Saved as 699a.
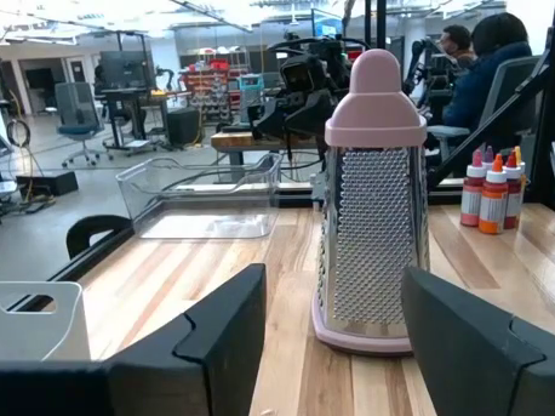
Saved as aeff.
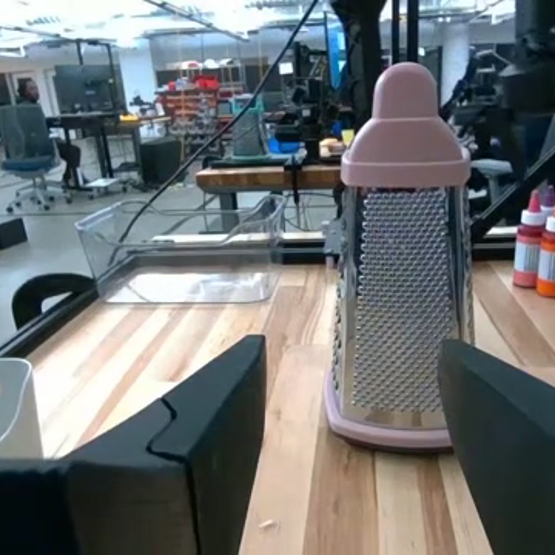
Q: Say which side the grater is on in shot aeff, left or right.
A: Right.
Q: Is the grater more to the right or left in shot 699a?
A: Right.
